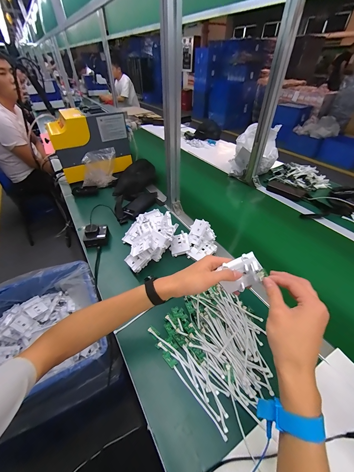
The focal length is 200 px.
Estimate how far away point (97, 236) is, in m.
0.653
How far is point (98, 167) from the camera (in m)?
0.913
